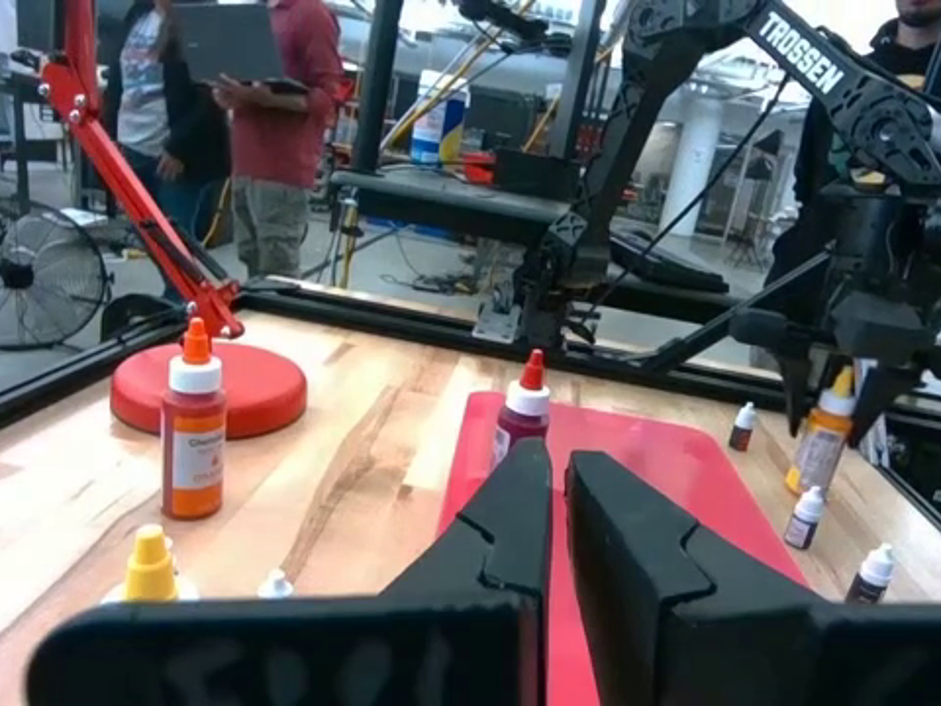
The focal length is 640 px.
**From the wrist camera's view, if the gripper slides right, is it moving toward or away from the orange bottle at (x=195, y=401)?**
away from

**Would the centre of the photo get closer to the red tray at (x=669, y=452) if the red tray at (x=669, y=452) were nudged slightly leftward?**
yes

**If this photo were rotated 90 degrees clockwise, would the red tray at (x=669, y=452) end up nearer the top or bottom?**
bottom

